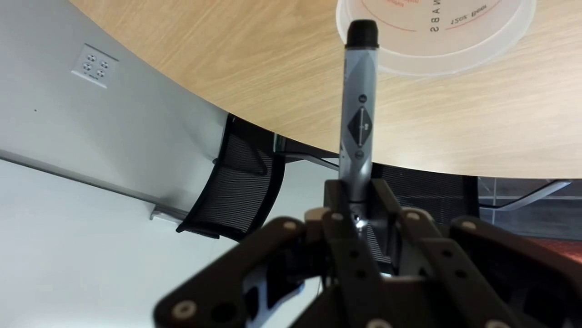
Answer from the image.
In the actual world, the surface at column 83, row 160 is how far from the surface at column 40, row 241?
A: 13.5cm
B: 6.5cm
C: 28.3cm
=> C: 28.3cm
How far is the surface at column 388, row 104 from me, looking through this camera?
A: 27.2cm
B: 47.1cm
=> B: 47.1cm
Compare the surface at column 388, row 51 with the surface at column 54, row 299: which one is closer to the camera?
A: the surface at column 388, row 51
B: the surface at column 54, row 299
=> A: the surface at column 388, row 51
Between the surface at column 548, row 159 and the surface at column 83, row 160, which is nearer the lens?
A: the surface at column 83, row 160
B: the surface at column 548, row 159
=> B: the surface at column 548, row 159
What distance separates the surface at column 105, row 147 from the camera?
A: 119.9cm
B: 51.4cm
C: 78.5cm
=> A: 119.9cm
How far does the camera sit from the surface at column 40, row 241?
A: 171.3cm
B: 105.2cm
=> B: 105.2cm
